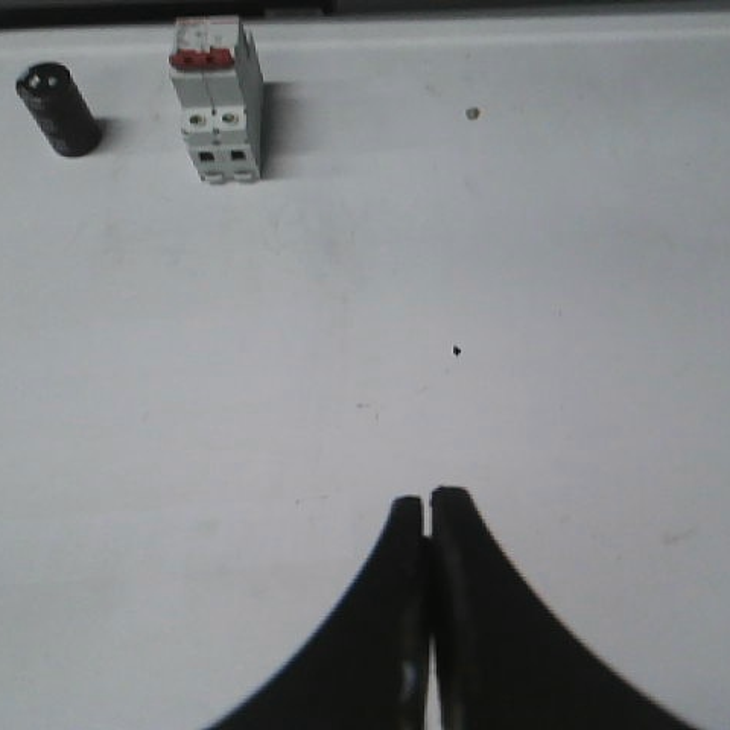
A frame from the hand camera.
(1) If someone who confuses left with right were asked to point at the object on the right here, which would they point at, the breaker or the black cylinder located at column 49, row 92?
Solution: the black cylinder
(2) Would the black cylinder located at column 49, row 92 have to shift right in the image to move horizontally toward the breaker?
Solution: yes
